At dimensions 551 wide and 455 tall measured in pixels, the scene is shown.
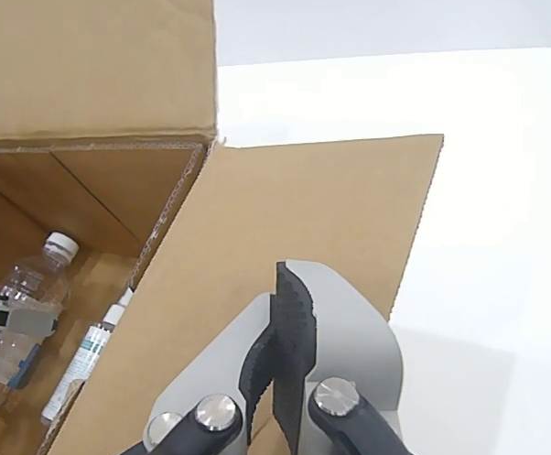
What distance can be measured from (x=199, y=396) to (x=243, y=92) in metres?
0.506

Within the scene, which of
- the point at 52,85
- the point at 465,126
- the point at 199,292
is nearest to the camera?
the point at 199,292

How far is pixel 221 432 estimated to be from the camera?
75 millimetres

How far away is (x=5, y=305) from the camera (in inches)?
13.11

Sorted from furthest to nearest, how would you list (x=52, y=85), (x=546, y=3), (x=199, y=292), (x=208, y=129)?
1. (x=546, y=3)
2. (x=52, y=85)
3. (x=208, y=129)
4. (x=199, y=292)

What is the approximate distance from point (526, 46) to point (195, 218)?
147.2 centimetres

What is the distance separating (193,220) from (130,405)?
0.291 feet

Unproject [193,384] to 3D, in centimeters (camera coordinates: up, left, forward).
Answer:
(-3.4, 1.8, 9.0)

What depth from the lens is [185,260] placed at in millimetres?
201

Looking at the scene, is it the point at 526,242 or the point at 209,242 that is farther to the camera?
the point at 526,242

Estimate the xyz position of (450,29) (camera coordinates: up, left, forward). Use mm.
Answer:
(639, -563, 1503)

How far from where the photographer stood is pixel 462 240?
33.5cm

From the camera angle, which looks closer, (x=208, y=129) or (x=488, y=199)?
(x=208, y=129)

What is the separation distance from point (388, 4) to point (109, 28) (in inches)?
65.74

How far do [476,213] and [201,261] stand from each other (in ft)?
0.789

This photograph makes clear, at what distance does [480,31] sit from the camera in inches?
57.12

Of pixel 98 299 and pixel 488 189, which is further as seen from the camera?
pixel 98 299

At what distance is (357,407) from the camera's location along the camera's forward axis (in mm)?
75

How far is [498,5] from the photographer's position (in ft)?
4.895

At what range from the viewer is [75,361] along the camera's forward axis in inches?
13.74

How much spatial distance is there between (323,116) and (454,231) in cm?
19.9

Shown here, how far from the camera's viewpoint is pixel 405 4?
166.9 centimetres

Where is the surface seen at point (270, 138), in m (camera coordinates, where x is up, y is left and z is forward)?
(0.092, 0.009, 0.487)
